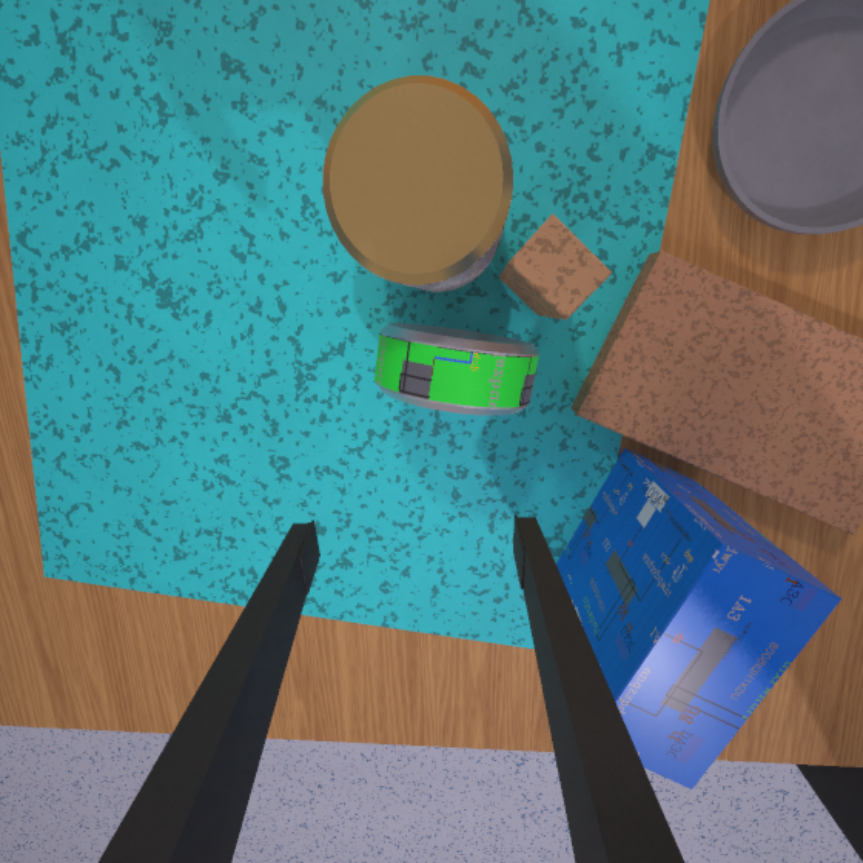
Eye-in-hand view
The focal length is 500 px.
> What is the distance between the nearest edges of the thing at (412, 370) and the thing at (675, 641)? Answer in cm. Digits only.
7.4
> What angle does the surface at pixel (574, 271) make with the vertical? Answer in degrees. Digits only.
90
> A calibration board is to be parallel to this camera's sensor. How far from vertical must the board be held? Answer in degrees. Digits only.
75
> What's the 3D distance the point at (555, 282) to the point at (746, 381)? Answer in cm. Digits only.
15.4
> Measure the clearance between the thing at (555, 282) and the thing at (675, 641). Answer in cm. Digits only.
10.0
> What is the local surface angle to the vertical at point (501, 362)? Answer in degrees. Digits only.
59
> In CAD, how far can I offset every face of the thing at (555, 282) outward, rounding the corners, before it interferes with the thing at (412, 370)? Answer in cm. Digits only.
1.5
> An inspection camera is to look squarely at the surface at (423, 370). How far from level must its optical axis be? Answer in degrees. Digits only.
71
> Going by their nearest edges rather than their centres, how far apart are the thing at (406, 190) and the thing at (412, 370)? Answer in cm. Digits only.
2.0
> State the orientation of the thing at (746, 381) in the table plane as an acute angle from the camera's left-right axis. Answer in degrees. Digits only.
23
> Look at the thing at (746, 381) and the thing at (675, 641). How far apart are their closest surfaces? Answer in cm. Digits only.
0.9
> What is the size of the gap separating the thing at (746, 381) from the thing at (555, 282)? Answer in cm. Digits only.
3.5
